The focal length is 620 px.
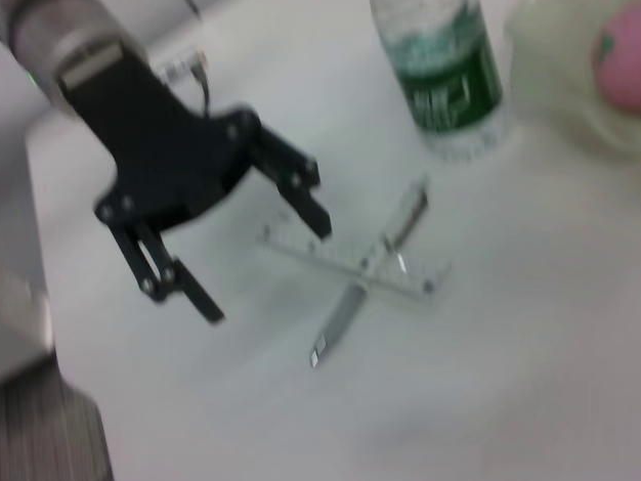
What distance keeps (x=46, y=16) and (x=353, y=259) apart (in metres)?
0.22

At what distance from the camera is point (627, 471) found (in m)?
0.26

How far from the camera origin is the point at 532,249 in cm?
34.8

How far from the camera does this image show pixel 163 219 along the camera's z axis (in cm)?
30.1

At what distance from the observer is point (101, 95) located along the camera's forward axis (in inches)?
12.55

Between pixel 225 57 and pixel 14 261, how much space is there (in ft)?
1.40

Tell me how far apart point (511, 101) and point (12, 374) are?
1.60 metres

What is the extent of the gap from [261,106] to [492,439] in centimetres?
36.3

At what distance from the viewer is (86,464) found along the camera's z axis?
4.606 feet

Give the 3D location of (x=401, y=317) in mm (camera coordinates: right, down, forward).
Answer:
(47, 44, 355)

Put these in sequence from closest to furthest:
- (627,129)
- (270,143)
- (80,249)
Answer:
1. (270,143)
2. (627,129)
3. (80,249)

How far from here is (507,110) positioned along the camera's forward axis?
0.42m

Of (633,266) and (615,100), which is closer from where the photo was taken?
(633,266)

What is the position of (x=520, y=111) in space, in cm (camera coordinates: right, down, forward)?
(13.5, -8.8, 42.1)

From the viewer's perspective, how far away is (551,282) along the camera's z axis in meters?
0.33

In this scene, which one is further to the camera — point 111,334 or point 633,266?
point 111,334

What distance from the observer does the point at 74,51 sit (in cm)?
32.6

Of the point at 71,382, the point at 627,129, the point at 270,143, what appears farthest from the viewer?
the point at 71,382

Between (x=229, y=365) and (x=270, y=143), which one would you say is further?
(x=229, y=365)

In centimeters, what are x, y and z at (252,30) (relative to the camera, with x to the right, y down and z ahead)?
(-7.1, -22.1, 65.6)

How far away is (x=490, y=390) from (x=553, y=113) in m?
0.20

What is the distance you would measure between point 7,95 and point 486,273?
0.61m

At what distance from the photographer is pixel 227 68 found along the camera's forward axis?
62.4 centimetres
